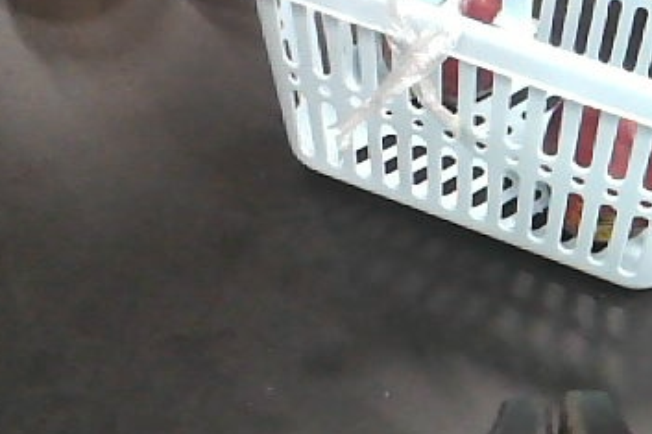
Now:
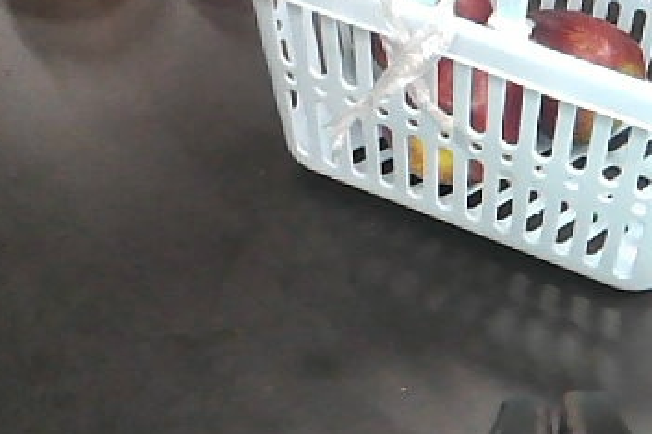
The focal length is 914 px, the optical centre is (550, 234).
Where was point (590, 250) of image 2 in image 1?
[595, 248]
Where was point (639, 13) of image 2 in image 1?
[641, 11]
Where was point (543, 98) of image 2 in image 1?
[549, 97]
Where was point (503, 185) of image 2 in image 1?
[507, 183]
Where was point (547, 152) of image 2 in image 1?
[553, 150]
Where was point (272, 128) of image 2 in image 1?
[274, 128]
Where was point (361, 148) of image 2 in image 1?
[364, 148]
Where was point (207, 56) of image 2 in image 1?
[208, 55]
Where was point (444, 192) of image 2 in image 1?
[448, 191]
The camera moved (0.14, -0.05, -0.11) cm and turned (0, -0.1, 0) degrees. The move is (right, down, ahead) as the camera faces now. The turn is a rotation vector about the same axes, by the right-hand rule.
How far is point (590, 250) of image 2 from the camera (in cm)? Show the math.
In image 1: (595, 248)
Lens distortion: small
Without the rotation = (595, 248) rotated by (0, 0.1, 0) degrees = (597, 248)
Disparity in x = 597 - 590 = 7 px, too small to triangulate
Depth by eye: about 46.1 cm
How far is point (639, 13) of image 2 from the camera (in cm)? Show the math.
In image 1: (641, 11)
Lens distortion: small
Without the rotation = (641, 11) rotated by (0, 0.1, 0) degrees = (643, 11)
Disparity in x = 643 - 639 = 4 px, too small to triangulate
Depth by eye: about 55.7 cm
